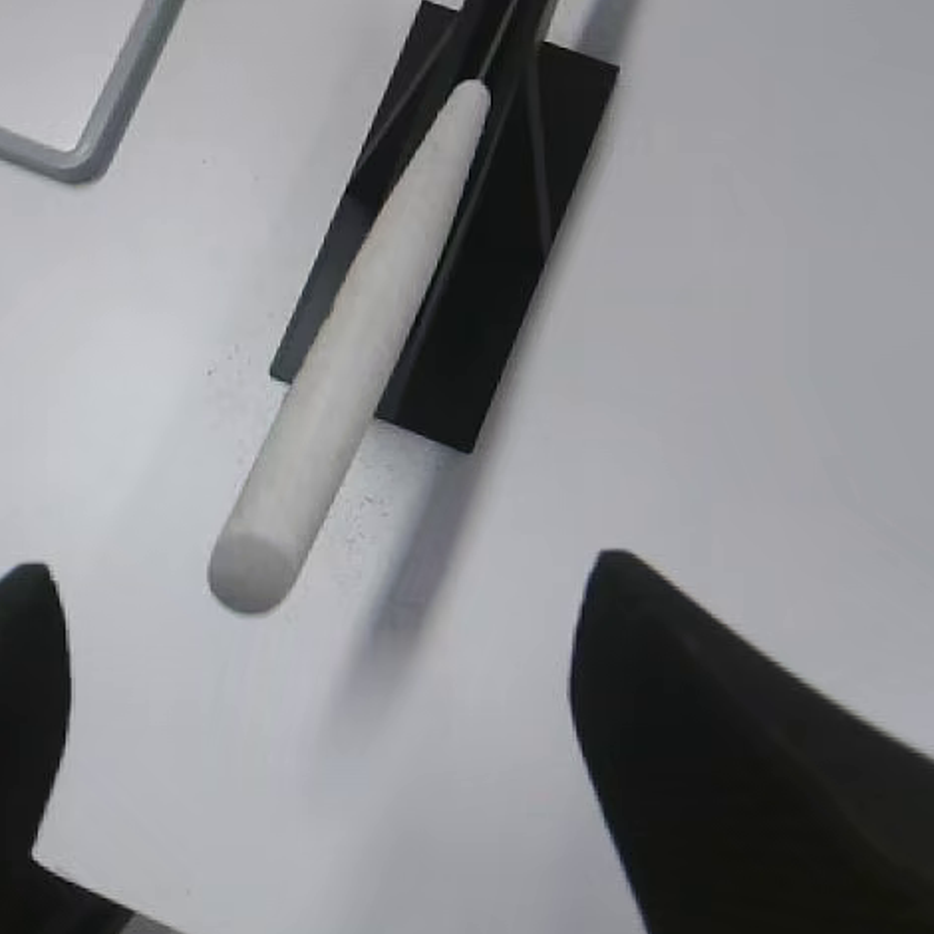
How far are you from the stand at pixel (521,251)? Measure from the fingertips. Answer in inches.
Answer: The gap between the jaw tips and the stand at pixel (521,251) is about 10.0 inches.
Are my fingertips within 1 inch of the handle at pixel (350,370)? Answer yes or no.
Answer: no
